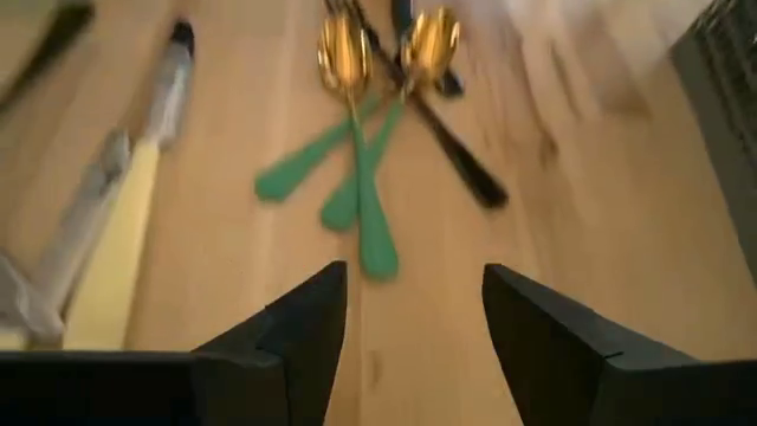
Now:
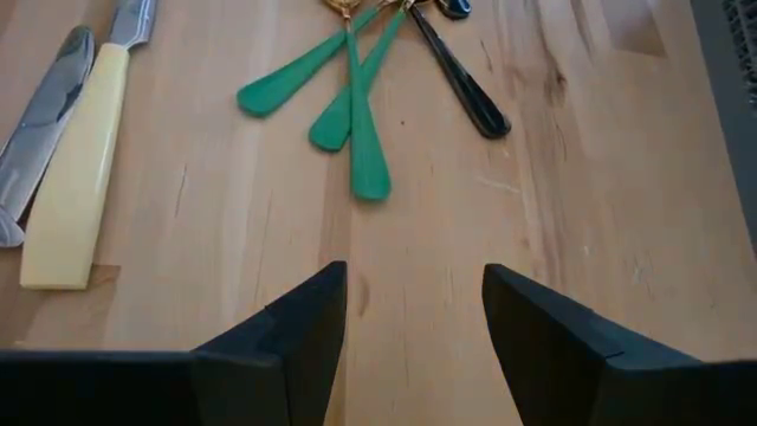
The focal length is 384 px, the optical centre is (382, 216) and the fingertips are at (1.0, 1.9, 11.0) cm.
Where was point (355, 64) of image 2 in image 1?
[361, 148]
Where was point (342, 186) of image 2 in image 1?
[352, 263]
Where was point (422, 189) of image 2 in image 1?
[428, 262]
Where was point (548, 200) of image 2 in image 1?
[549, 265]
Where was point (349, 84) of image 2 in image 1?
[356, 167]
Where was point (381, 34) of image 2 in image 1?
[385, 120]
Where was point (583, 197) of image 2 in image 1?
[583, 260]
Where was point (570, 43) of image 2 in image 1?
[560, 112]
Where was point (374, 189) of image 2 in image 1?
[382, 265]
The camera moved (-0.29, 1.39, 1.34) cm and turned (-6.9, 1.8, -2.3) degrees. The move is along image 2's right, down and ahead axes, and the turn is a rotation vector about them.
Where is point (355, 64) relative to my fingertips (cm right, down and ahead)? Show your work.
Same point in image 1: (361, 148)
Lens distortion: small
Without the rotation = (361, 148) rotated by (6.9, -1.8, 2.3) degrees = (352, 98)
Parallax in y = 98 - 64 = 34 px
Pixels from centre = 98 - 216 = -118 px
Depth = (focal length * move down - pixels from centre * move ahead) / parallax = (384 * 1.39 - (-118) * 1.34) / 34 = (533.76 - (-158.12)) / 34 = 691.88 / 34 = 20.3 cm
Right of the camera = (x - centre x) * depth / focal length = (355 - 382) * 20.3 / 384 = -1.4 cm
Down from the camera = (y - centre y) * depth / focal length = (64 - 216) * 20.3 / 384 = -8.0 cm
From the fingertips = (right, down, depth) - fingertips = (-1.4, -8.0, 20.3) - (1.0, 1.9, 11.0) = (-2.4, -9.9, 9.3) cm
Between the fingers? no
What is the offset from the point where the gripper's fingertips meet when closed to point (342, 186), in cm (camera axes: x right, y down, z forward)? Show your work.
Same point in image 1: (352, 263)
Lens distortion: small
Without the rotation = (352, 263) rotated by (6.9, -1.8, 2.3) degrees = (339, 215)
Parallax in y = 215 - 186 = 29 px
Pixels from centre = 215 - 216 = -1 px
Depth = (focal length * move down - pixels from centre * move ahead) / parallax = (384 * 1.39 - (-1) * 1.34) / 29 = (533.76 - (-1.34)) / 29 = 535.1 / 29 = 18.5 cm
Right of the camera = (x - centre x) * depth / focal length = (342 - 382) * 18.5 / 384 = -1.9 cm
Down from the camera = (y - centre y) * depth / focal length = (186 - 216) * 18.5 / 384 = -1.4 cm
From the fingertips = (right, down, depth) - fingertips = (-1.9, -1.4, 18.5) - (1.0, 1.9, 11.0) = (-2.9, -3.3, 7.5) cm
Between the fingers? no
